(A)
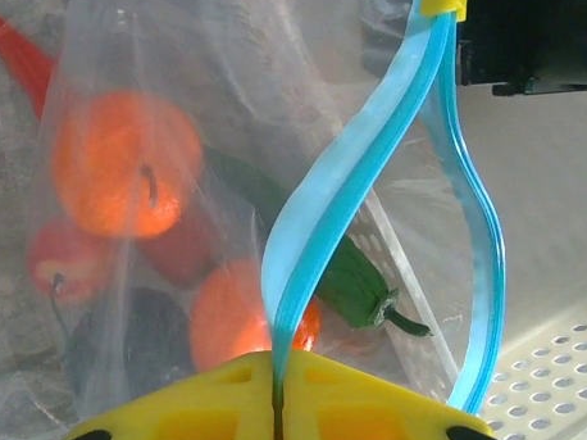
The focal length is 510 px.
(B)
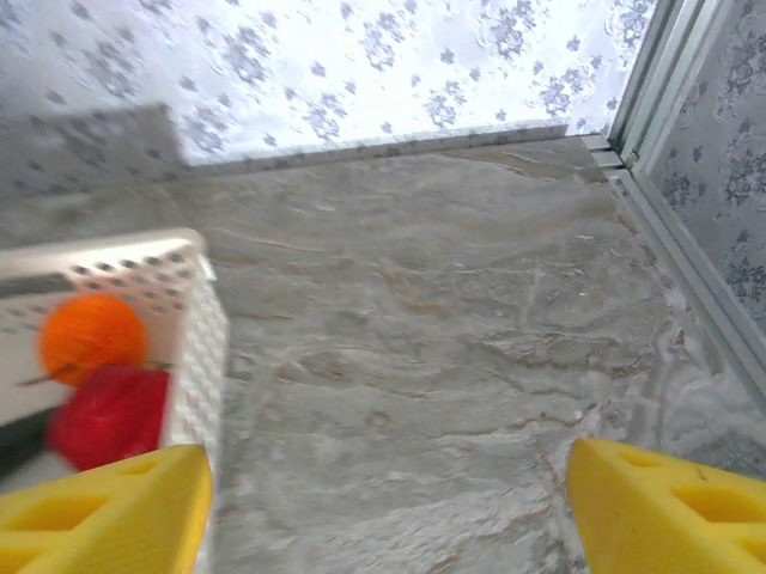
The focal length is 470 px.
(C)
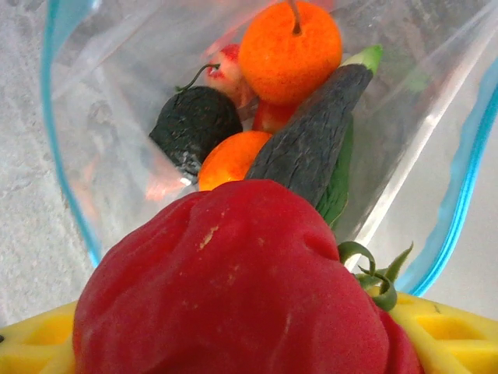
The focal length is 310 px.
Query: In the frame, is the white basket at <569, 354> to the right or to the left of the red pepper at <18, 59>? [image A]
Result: right
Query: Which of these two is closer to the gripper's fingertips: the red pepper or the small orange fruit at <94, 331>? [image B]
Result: red pepper
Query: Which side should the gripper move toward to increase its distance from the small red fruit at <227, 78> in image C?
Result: right
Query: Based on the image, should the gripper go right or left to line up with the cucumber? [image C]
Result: right
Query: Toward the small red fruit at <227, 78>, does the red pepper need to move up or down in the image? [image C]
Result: up
